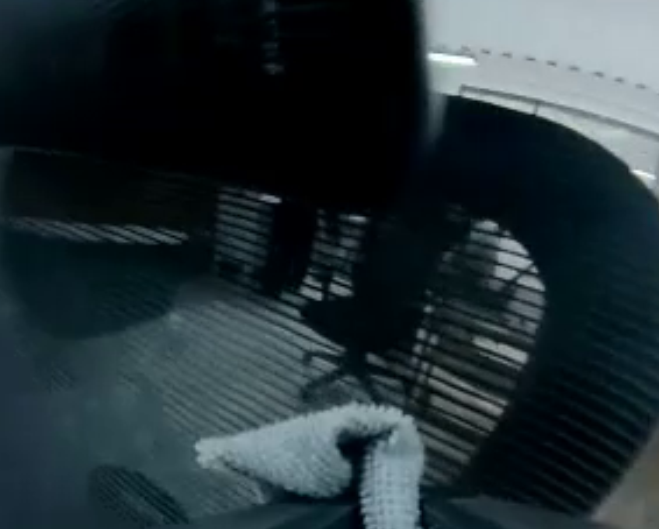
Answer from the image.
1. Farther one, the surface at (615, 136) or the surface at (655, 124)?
surface at (615, 136)
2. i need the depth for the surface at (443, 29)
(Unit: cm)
311
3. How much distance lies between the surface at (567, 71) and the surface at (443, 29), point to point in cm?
133
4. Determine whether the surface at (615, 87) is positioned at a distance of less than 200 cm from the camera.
No
